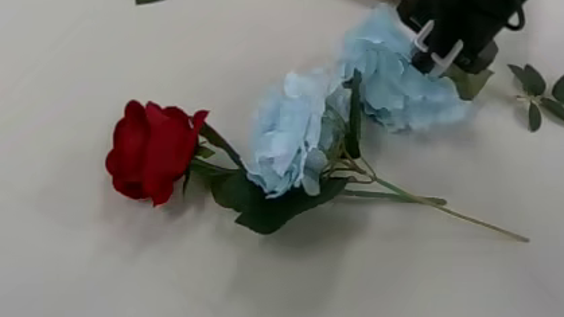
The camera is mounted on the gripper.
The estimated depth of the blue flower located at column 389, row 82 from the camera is 54cm.
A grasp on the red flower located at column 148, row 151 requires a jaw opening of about 7cm.
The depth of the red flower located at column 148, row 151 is 41cm.
